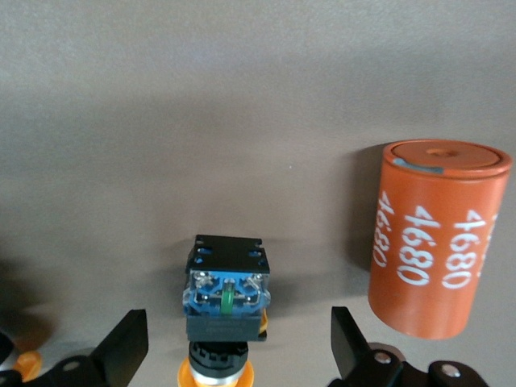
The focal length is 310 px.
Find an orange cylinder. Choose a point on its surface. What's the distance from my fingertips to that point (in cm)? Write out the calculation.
Where the fingertips would meet: pixel (240, 315), depth ≈ 16.4 cm
Orange cylinder: pixel (443, 185), depth ≈ 11.0 cm
Forward = object depth − fingertip depth = 11.0 − 16.4 = -5.4 cm
Right of the fingertips ≈ 7.5 cm
Down from the fingertips ≈ -6.6 cm
Distance = √(forward² + right² + down²) = √((-5.4)² + 7.5² + (-6.6)²) = 11.4 cm
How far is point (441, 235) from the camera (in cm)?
11.6
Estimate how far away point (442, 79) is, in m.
0.134
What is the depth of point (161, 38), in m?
0.115
